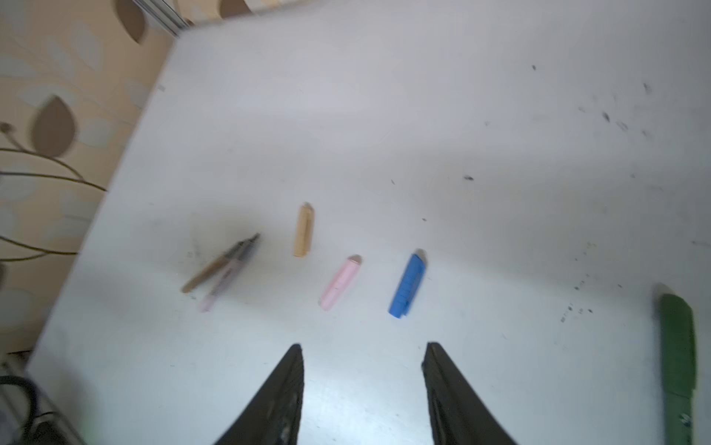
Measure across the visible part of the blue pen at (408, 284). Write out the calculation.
Physical size ≈ 5.7 cm
Opposite edges: (395, 316), (420, 257)
Size in pixels = √((420 - 395)² + (316 - 257)²) = 64 px
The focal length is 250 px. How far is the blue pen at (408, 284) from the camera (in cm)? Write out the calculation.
Distance from the camera = focal length × physical size / size in pixels = 250 × 5.7 / 64 = 22.3 cm
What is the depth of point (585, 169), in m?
0.217
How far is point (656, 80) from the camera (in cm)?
21.6
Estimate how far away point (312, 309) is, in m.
0.274
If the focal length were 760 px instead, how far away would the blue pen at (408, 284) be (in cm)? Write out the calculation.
Distance from the camera = focal length × physical size / size in pixels = 760 × 5.7 / 64 = 67.7 cm
